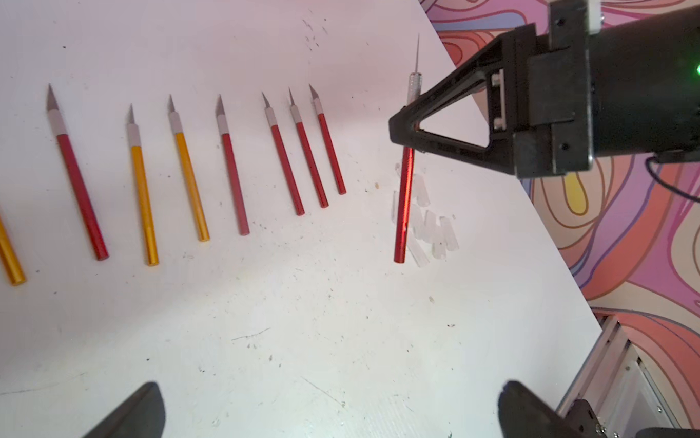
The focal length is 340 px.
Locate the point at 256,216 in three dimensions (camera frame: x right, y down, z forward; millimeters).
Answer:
(-86, -3, 310)

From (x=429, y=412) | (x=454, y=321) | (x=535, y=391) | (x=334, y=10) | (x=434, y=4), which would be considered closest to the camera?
(x=429, y=412)

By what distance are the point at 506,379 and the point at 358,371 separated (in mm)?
204

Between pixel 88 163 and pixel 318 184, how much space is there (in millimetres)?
198

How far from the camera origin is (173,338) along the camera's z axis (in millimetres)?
242

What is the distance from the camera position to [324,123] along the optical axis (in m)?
0.39

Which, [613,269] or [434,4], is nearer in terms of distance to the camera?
[613,269]

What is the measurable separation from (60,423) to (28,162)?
16.3 cm

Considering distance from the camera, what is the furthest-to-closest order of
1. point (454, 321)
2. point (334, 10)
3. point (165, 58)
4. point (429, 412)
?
point (334, 10) → point (454, 321) → point (429, 412) → point (165, 58)

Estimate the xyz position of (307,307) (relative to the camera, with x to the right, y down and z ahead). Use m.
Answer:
(-0.039, 0.073, 0.308)

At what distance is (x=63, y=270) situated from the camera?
219 millimetres

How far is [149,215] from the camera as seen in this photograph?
0.26 metres

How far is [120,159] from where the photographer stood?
10.30 inches

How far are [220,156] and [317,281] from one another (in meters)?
0.14

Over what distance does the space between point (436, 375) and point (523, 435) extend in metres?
0.29

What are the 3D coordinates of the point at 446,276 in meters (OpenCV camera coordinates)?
(0.113, 0.063, 0.421)

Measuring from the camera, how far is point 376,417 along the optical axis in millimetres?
308

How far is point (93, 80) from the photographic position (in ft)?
0.89

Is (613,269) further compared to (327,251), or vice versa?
(613,269)

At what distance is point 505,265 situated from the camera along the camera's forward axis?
0.49 meters

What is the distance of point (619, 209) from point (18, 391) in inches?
28.51

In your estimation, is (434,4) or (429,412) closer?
(429,412)

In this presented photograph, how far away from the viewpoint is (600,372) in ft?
1.71
